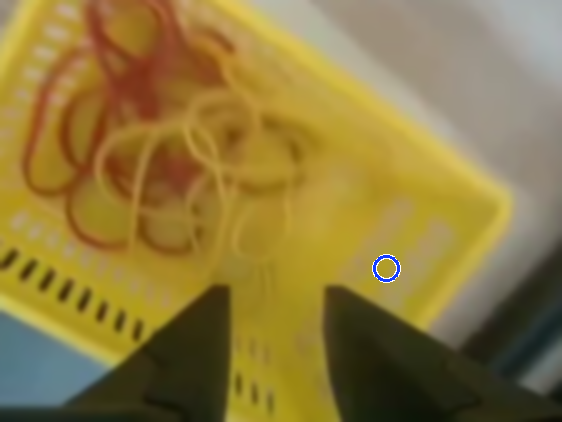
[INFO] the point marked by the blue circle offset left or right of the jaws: 4.6 centimeters right.
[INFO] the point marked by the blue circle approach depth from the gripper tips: 7.5 centimeters.
